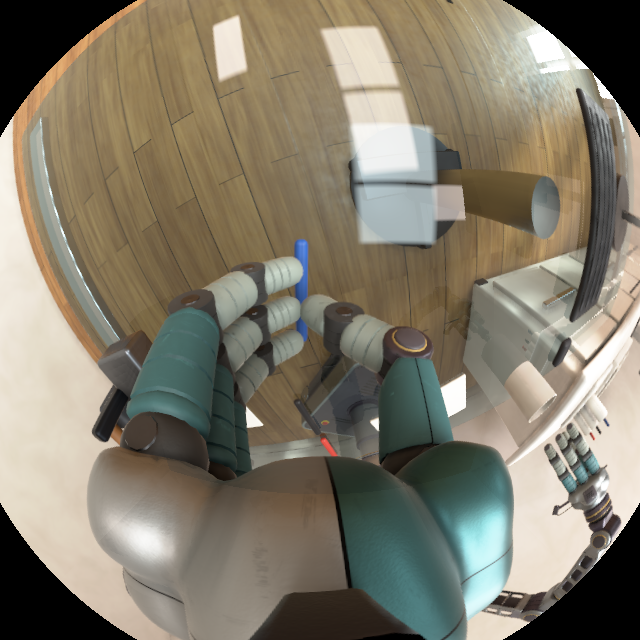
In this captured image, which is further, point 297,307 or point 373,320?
point 297,307

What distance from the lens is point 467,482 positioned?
3.8 centimetres

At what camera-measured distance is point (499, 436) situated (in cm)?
125.2

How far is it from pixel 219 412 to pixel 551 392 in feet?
2.146

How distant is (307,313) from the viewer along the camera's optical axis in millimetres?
182

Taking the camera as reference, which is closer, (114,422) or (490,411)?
(114,422)

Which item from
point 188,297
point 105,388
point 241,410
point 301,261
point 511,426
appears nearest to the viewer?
point 188,297

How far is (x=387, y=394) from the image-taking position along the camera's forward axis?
10.8 cm

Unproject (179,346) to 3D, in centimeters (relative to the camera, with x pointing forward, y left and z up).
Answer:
(7.4, 5.4, -1.0)

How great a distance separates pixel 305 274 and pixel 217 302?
0.427ft

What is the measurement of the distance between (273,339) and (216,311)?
0.091 m

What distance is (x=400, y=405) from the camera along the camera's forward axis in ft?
0.314

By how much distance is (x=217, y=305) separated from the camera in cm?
11.4

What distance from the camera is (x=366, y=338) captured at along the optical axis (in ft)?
0.473

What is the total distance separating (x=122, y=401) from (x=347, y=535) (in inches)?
14.43

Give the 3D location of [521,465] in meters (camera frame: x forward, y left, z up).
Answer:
(0.955, -1.595, -1.152)

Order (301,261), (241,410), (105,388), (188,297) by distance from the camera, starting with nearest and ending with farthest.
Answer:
(188,297) → (241,410) → (301,261) → (105,388)

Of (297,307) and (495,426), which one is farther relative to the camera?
(495,426)

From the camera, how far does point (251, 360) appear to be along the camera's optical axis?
17.5cm

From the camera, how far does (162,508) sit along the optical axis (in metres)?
0.025

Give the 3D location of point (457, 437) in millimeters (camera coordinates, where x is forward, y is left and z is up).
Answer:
(1432, -1153, -986)

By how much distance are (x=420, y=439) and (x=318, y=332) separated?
0.118 metres

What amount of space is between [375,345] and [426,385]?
0.046 meters
